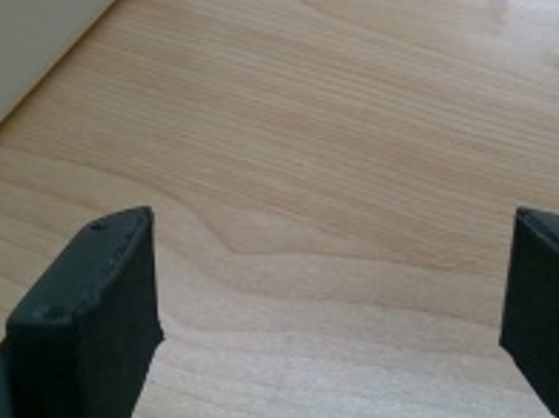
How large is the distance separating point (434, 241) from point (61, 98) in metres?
0.129

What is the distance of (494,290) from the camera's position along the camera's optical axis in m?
0.165

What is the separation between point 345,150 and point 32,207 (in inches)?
3.75

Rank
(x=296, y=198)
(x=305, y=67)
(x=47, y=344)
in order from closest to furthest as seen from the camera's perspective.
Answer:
(x=47, y=344) < (x=296, y=198) < (x=305, y=67)

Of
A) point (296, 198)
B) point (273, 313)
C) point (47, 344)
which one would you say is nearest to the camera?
point (47, 344)

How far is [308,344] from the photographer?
0.158m

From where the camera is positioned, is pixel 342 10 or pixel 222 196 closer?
pixel 222 196

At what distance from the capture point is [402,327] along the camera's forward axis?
16.0 centimetres

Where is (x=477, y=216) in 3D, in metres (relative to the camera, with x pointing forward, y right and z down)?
(0.179, 0.057, 0.002)

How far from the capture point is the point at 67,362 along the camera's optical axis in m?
0.068

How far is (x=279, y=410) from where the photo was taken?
0.148 metres

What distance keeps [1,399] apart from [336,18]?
19.4 cm

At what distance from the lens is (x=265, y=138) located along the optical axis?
196mm

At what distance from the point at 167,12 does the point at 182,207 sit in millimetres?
88

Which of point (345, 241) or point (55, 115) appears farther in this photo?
point (55, 115)

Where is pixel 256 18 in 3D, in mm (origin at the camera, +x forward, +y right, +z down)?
(228, -8, -69)

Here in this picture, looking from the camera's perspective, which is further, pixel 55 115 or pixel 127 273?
pixel 55 115

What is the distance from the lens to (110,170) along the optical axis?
0.190 metres

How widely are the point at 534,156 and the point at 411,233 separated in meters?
0.049

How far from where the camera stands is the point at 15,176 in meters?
0.189

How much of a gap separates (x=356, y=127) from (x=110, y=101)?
0.081 meters

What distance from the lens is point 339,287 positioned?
0.546 feet

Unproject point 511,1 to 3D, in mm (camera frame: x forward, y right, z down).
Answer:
(232, 86, -77)
